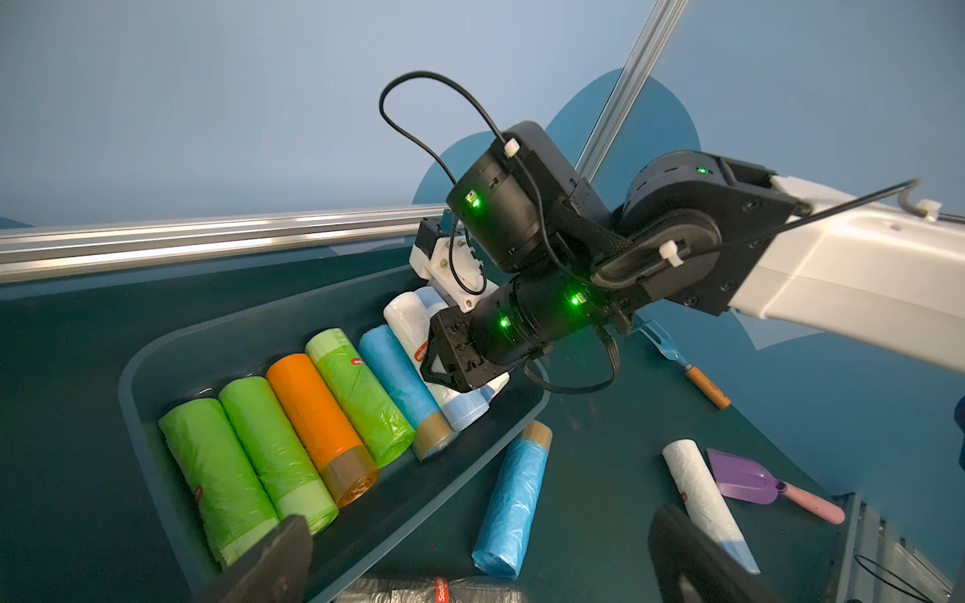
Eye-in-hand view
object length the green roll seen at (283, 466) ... 0.15 m.
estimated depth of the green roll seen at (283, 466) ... 0.28 m.
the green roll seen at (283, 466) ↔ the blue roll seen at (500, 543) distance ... 0.20 m.
